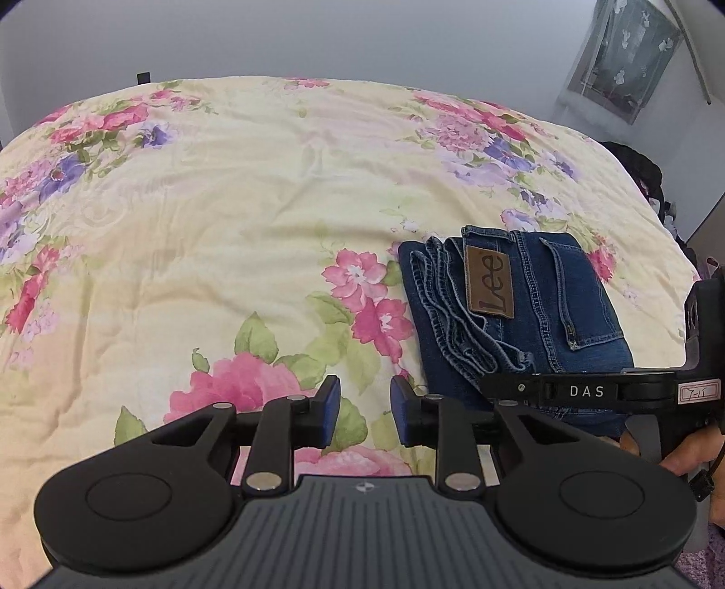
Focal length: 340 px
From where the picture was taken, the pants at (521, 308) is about 311 millimeters away.
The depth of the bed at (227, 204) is 360 millimeters.
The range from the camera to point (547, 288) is 324 millimeters.
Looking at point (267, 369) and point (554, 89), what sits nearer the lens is point (267, 369).
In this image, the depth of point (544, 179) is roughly 543 millimeters.
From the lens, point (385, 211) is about 400 millimeters away.
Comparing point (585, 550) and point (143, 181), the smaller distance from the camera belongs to point (585, 550).
